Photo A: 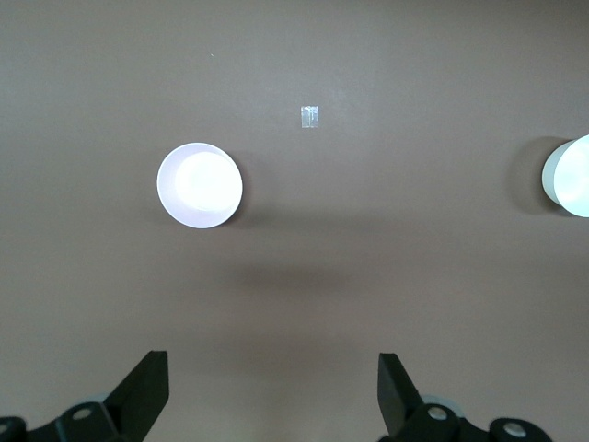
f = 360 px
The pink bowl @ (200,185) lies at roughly 21.4 inches from the camera.
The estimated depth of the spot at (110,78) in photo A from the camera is 20.2 inches.
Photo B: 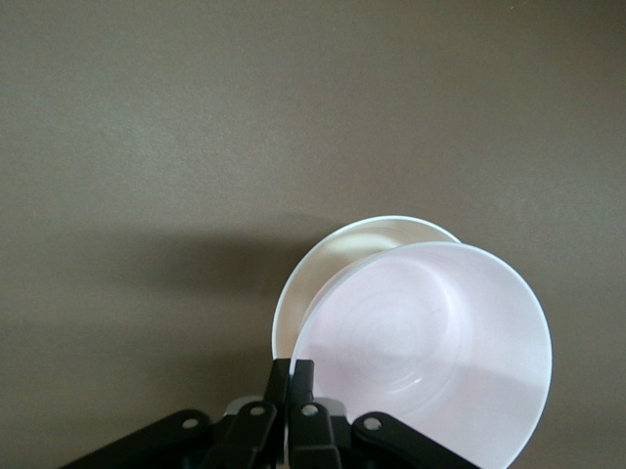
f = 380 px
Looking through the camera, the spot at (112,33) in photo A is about 19.6 inches away.
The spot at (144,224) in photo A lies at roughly 22.0 inches from the camera.
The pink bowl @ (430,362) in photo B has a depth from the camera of 7.8 inches.
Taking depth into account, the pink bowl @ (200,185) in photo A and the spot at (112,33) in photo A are 9.5 inches apart.
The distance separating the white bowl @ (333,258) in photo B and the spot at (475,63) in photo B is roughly 5.9 inches.
